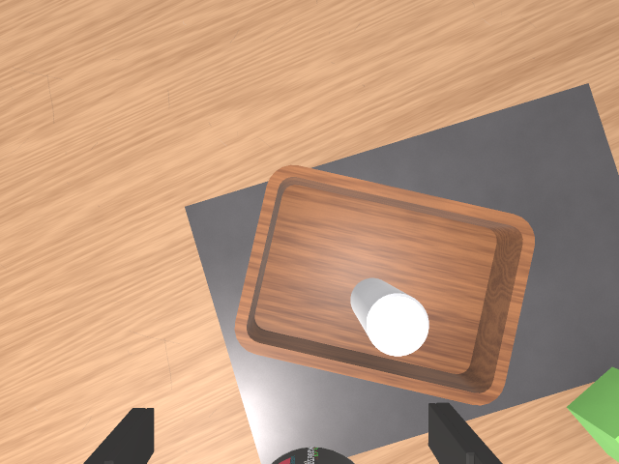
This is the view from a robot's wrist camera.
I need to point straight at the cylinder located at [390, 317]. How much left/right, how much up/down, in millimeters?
48 right and 18 up
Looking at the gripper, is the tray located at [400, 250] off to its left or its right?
right
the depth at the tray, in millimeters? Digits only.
270
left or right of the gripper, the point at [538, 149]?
right
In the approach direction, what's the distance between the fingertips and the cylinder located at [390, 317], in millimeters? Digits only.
66
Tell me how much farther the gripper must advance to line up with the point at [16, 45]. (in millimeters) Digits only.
171
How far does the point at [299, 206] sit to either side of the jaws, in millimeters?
4 right
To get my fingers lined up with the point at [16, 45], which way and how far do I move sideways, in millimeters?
203 left
